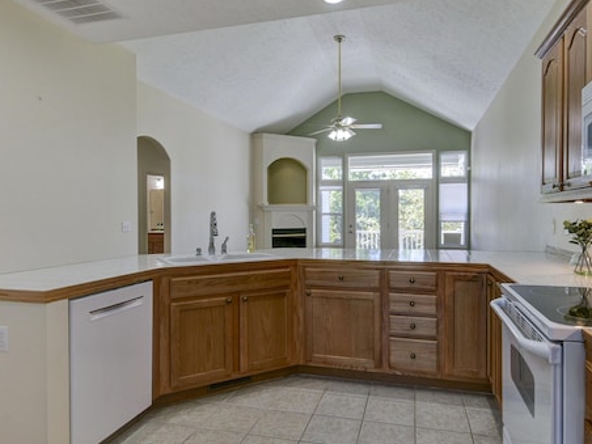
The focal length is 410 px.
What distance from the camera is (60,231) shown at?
3.38 metres

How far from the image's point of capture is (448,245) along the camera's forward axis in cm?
823

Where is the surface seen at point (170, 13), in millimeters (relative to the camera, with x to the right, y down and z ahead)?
(-907, -1513, 2968)

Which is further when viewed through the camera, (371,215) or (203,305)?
(371,215)

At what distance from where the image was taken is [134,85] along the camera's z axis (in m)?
4.14

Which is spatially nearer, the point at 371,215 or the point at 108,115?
the point at 108,115

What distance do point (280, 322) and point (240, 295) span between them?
1.28ft

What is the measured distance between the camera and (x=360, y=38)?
5.53m

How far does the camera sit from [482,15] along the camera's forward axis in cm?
349

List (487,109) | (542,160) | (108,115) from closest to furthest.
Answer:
(542,160) → (108,115) → (487,109)

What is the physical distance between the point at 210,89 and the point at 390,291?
420cm

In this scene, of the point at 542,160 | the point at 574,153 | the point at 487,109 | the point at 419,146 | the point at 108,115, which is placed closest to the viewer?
the point at 574,153

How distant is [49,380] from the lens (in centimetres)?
175

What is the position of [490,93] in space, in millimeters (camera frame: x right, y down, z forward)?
(2436, -1606, 5063)

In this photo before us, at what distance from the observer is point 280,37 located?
5.19 meters

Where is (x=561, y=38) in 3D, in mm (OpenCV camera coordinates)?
(1424, -984, 2164)

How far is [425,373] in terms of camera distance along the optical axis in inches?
108

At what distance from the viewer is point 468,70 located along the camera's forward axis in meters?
4.73

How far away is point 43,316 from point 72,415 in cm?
49

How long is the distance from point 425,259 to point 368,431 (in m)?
1.16

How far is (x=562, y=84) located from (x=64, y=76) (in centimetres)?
355

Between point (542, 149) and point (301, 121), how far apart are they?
6.60 m

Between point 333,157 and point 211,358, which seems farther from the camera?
point 333,157
